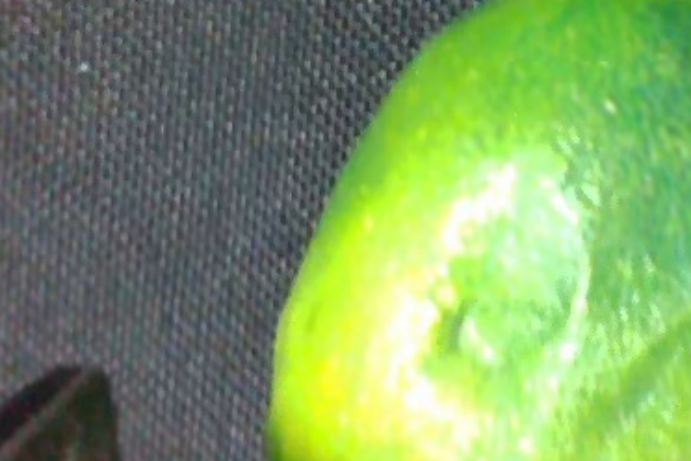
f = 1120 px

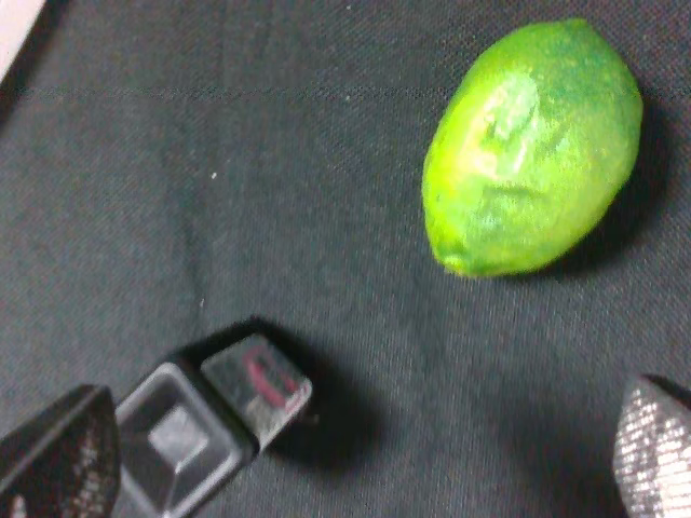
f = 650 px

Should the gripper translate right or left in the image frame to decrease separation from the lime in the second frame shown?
Right.

